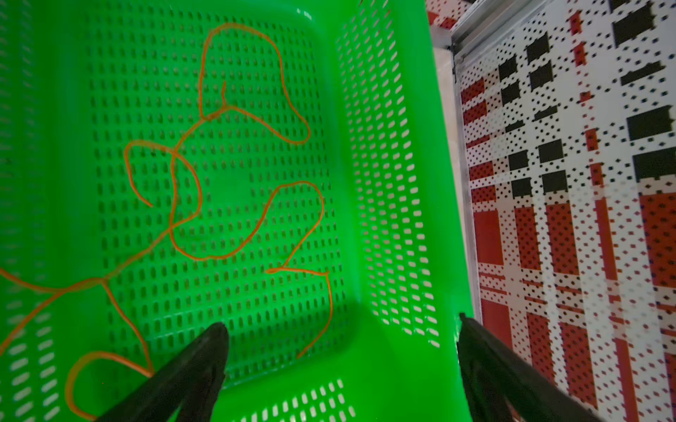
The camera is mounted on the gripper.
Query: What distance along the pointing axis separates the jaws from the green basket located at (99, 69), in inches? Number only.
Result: 5.1
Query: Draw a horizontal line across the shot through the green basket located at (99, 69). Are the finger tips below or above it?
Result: below
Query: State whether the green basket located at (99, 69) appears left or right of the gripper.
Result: left
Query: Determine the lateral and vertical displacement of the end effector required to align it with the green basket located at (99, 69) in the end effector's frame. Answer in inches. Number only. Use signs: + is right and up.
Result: [-6.7, 3.7]
